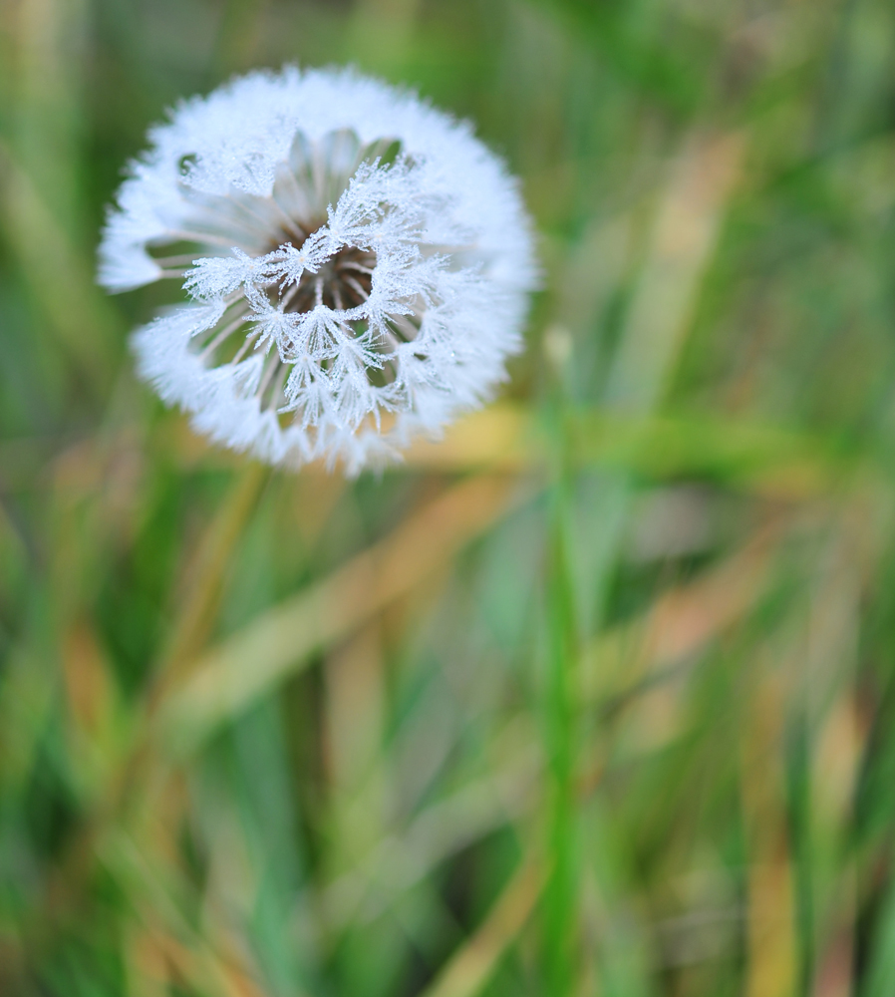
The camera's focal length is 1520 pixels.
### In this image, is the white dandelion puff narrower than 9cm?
yes

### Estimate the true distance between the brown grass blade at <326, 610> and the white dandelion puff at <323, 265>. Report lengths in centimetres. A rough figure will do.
7cm

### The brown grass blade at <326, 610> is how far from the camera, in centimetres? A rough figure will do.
19cm

